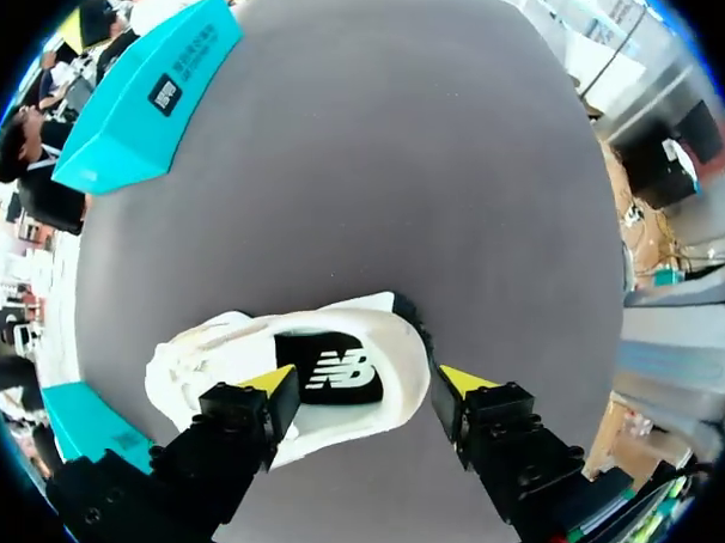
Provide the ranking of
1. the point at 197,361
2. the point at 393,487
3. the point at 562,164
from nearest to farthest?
1. the point at 197,361
2. the point at 393,487
3. the point at 562,164

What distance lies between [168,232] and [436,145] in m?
0.337

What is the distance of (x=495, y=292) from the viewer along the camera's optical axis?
0.716 ft

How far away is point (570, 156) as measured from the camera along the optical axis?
227mm

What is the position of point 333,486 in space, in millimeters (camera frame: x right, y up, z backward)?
(-34, -236, -203)

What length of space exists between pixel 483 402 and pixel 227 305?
24.3cm

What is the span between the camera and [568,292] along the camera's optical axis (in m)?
0.211

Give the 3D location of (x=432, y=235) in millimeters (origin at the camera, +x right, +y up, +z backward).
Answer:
(65, 34, -229)

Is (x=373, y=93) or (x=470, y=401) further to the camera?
(x=373, y=93)

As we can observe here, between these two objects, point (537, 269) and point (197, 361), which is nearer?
point (197, 361)

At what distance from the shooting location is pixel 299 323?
5.77 inches

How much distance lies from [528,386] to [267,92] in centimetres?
48.0

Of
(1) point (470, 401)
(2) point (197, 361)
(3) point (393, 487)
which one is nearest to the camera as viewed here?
(1) point (470, 401)

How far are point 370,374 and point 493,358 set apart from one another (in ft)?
0.416

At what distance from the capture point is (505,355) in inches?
8.26

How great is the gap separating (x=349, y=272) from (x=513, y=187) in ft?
0.649

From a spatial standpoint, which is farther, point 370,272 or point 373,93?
point 373,93

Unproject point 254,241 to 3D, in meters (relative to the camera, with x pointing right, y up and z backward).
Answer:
(-0.110, 0.031, -0.240)

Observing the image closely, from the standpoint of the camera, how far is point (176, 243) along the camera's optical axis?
0.247 meters

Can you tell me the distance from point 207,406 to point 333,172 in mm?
231

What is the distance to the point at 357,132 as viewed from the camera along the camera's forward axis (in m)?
0.247

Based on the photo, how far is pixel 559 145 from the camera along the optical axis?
0.755 feet

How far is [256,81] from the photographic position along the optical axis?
0.890 feet
